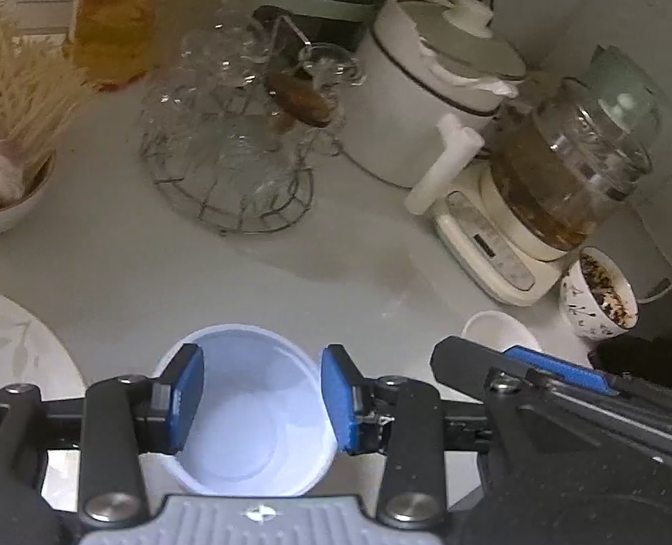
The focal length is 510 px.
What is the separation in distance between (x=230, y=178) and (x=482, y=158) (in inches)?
15.99

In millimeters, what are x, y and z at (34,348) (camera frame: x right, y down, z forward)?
(-172, 47, 256)

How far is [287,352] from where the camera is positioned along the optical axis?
1.098 ft

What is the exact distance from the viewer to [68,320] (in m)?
0.319

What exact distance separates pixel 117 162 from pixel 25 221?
107 millimetres

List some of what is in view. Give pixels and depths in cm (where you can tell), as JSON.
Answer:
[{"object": "patterned bowl", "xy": [596, 297]}, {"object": "pale blue plastic bowl", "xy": [248, 422], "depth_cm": 33.6}, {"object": "red-lidded jar", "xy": [123, 4], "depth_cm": 40.1}]

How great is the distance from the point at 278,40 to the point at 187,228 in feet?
0.604

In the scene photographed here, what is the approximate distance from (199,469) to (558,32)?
1111mm

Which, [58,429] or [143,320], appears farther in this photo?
[143,320]

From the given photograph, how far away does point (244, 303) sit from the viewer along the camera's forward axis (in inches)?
15.72

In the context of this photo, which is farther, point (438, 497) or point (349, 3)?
point (349, 3)

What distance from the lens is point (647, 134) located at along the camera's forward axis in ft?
2.458

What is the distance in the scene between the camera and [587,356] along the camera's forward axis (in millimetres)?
585

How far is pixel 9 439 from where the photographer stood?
0.069 meters

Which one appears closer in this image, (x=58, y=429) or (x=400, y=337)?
(x=58, y=429)

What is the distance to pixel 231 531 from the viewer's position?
0.058 metres

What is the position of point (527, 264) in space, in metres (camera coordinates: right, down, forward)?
(0.221, -0.007, 0.559)

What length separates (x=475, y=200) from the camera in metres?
0.581
